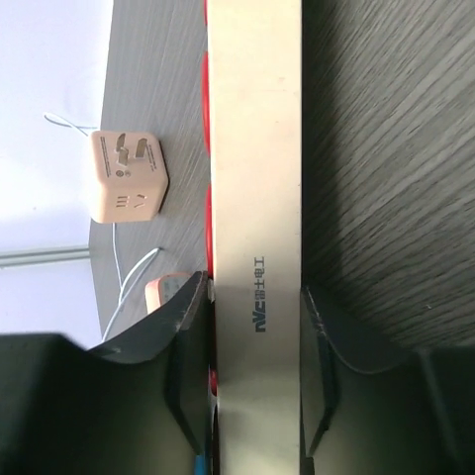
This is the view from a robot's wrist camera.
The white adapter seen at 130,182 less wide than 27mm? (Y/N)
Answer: N.
